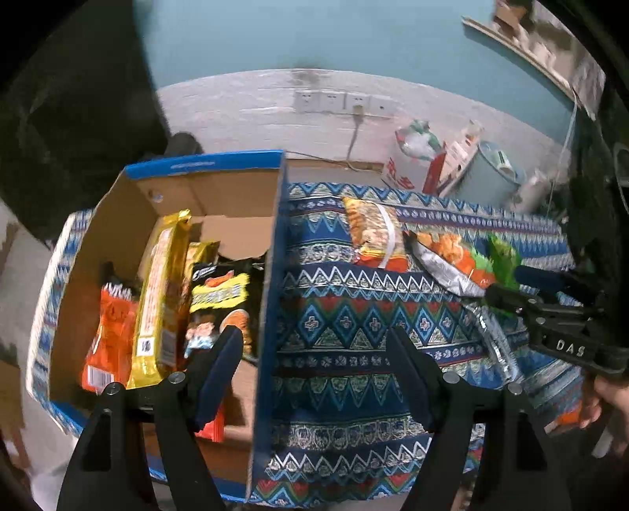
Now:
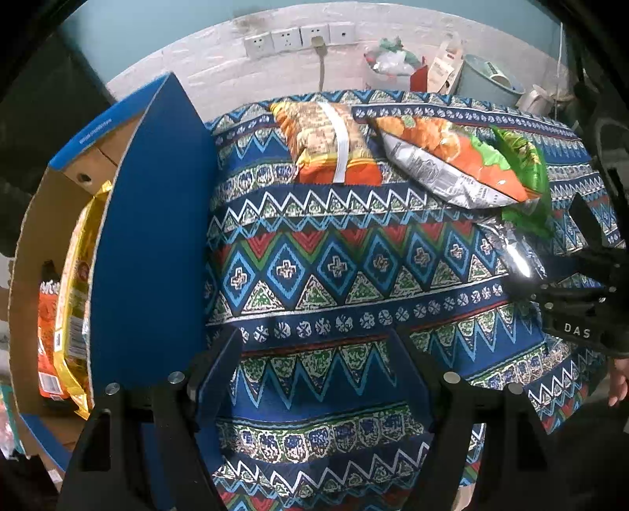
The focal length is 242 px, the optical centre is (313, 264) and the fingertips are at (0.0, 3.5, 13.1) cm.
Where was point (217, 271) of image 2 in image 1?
[293, 315]
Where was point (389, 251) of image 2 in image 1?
[406, 318]
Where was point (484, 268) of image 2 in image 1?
[463, 335]
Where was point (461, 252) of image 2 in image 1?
[449, 323]
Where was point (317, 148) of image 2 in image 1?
[376, 245]
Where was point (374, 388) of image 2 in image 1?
[388, 403]
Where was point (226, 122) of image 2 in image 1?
[298, 192]
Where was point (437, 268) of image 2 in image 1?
[433, 332]
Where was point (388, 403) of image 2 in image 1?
[398, 413]
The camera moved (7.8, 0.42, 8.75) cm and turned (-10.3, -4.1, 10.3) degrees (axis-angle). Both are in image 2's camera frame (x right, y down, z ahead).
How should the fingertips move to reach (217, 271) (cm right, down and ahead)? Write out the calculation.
Match in image 1: (293, 315)
Lens distortion: small
Corrected for the turn = (293, 315) rotated by (10.3, 4.1, -10.3) degrees = (316, 272)
Shift in x = 316 − 217 = 99 px
Pixels from centre = 316 − 313 = 3 px
Depth = (focal length × move right − pixels from centre × move ahead) / shift = (242 × 7.8 − 3 × 8.75) / 99 = (1887.6 − 26.25) / 99 = 1861.35 / 99 = 18.8 cm
Right of the camera ≈ -7.9 cm
Down from the camera ≈ 0.5 cm
From the fingertips = (right, down, depth) − fingertips = (-7.9, 0.5, 18.8) − (0.0, 3.5, 13.1) = (-7.9, -3.0, 5.7) cm
Between the fingers? no
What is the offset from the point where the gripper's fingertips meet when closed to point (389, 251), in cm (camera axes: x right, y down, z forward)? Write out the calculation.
Match in image 1: (406, 318)
Lens distortion: too large to triangulate
Estimated depth ≈ 18.3 cm
Right of the camera ≈ 6.0 cm
Down from the camera ≈ -1.0 cm
From the fingertips = (right, down, depth) − fingertips = (6.0, -1.0, 18.3) − (0.0, 3.5, 13.1) = (6.0, -4.5, 5.2) cm
Between the fingers? no
